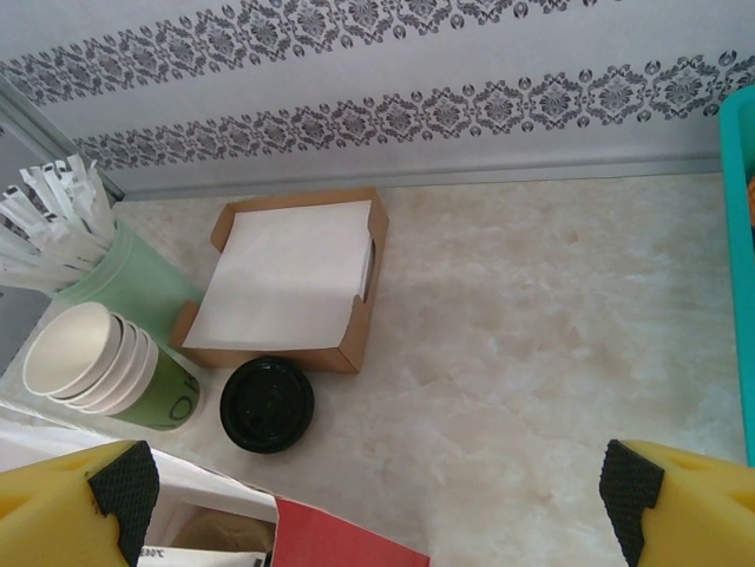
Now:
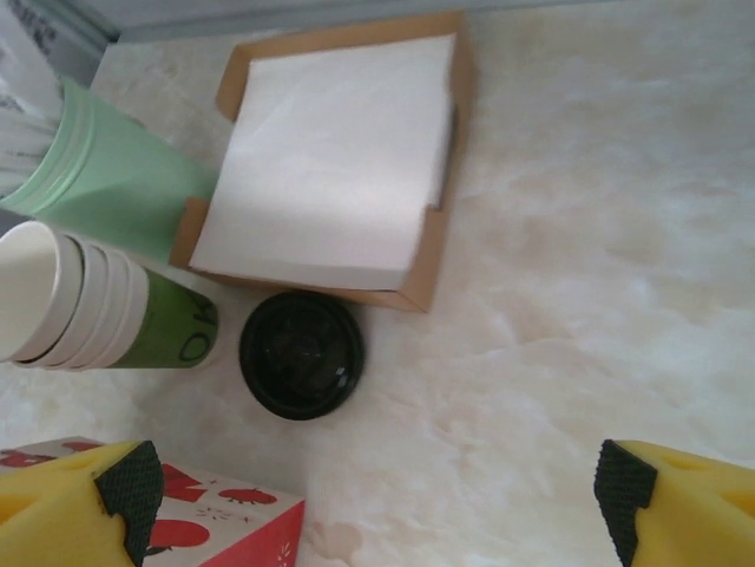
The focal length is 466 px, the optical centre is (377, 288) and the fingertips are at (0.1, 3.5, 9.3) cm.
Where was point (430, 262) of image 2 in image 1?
[360, 334]
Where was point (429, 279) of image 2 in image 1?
[360, 349]
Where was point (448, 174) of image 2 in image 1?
[370, 281]
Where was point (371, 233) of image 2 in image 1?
[318, 315]
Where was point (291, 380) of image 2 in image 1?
[259, 425]
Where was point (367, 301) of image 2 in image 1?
[315, 361]
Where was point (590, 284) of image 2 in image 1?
[461, 344]
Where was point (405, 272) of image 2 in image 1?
[342, 335]
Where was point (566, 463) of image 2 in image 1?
[454, 461]
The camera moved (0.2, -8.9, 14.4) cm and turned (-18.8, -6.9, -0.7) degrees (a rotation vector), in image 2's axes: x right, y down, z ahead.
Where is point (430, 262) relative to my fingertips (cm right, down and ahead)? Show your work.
In image 1: (360, 334)
Lens distortion: small
With the camera's turn undone = (360, 334) rotated by (18.8, 6.9, 0.7) degrees = (417, 179)
Disparity in y = 179 − 262 = -83 px
Pixels from centre = 179 − 288 = -109 px
Depth = (focal length × move down − pixels from centre × move ahead) / disparity = (466 × (-8.9) − (-109) × 14.4) / (-83) = (-4147.4 − (-1569.6)) / (-83) = -2577.8 / (-83) = 31.1 cm
Right of the camera = (x − centre x) × depth / focal length = (430 − 377) × 31.1 / 466 = 3.5 cm
Down from the camera = (y − centre y) × depth / focal length = (262 − 288) × 31.1 / 466 = -1.7 cm
Offset = (right, down, depth) − fingertips = (3.5, -1.7, 31.1) − (0.1, 3.5, 9.3) = (3.4, -5.2, 21.8) cm
Would closing now pinch that exact spot? no
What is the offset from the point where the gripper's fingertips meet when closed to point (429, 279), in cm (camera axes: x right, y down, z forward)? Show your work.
In image 1: (360, 349)
Lens distortion: small
With the camera's turn undone = (360, 349) rotated by (18.8, 6.9, 0.7) degrees = (417, 194)
Disparity in y = 194 − 279 = -85 px
Pixels from centre = 194 − 288 = -94 px
Depth = (focal length × move down − pixels from centre × move ahead) / disparity = (466 × (-8.9) − (-94) × 14.4) / (-85) = (-4147.4 − (-1353.6)) / (-85) = -2793.8 / (-85) = 32.9 cm
Right of the camera = (x − centre x) × depth / focal length = (429 − 377) × 32.9 / 466 = 3.7 cm
Down from the camera = (y − centre y) × depth / focal length = (279 − 288) × 32.9 / 466 = -0.6 cm
Offset = (right, down, depth) − fingertips = (3.7, -0.6, 32.9) − (0.1, 3.5, 9.3) = (3.6, -4.1, 23.6) cm
Would closing now pinch that exact spot? no
